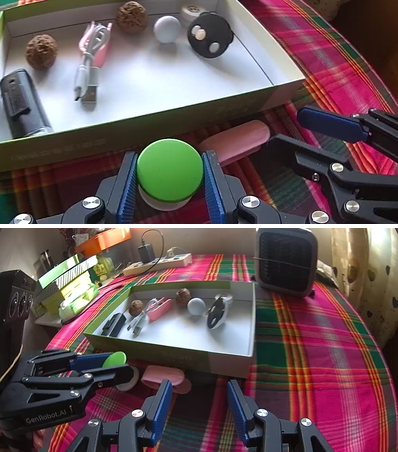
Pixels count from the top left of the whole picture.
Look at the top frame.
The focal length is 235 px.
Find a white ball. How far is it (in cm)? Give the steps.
Location: (168, 28)
Opposite edges: (167, 15), (167, 44)
Apparent span = 44 − 15 = 29 px
Actual span ≈ 2.6 cm
Distance from the camera = focal length × actual span ÷ apparent span = 235 × 2.6 ÷ 29 = 21.1 cm
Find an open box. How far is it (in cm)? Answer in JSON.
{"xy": [109, 139], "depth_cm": 13.2}
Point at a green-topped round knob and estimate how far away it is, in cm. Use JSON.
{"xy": [170, 170], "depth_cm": 10.2}
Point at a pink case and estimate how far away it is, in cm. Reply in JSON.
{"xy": [235, 139], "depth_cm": 14.1}
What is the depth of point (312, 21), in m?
0.33
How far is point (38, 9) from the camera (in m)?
0.19
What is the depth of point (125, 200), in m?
0.08
